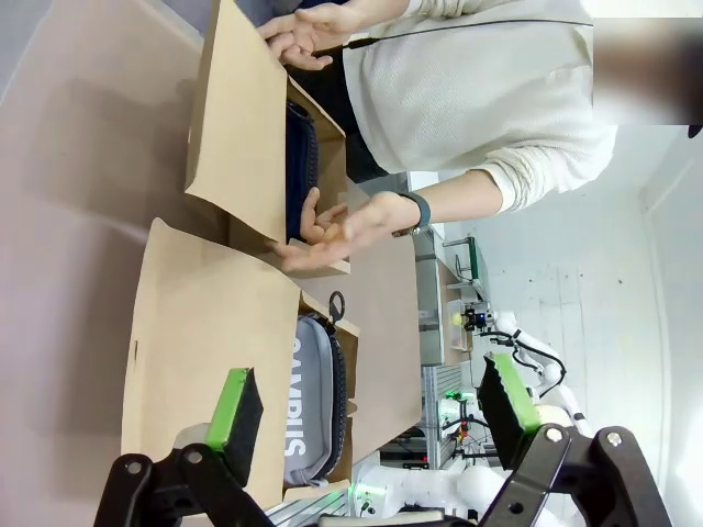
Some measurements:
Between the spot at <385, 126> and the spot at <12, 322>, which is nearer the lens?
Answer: the spot at <12, 322>
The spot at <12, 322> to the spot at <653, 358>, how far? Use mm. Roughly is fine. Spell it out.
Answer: three thousand eight hundred twenty-nine millimetres
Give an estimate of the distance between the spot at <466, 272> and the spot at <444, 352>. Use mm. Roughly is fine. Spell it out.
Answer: seven hundred thirty-three millimetres
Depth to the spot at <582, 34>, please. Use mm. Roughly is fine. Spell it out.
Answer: five hundred fifty-four millimetres
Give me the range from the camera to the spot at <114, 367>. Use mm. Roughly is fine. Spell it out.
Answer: three hundred thirteen millimetres
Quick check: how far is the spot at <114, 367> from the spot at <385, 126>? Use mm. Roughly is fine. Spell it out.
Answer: six hundred eighty-nine millimetres
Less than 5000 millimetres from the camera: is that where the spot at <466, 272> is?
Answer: yes
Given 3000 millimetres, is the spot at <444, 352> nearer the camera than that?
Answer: yes
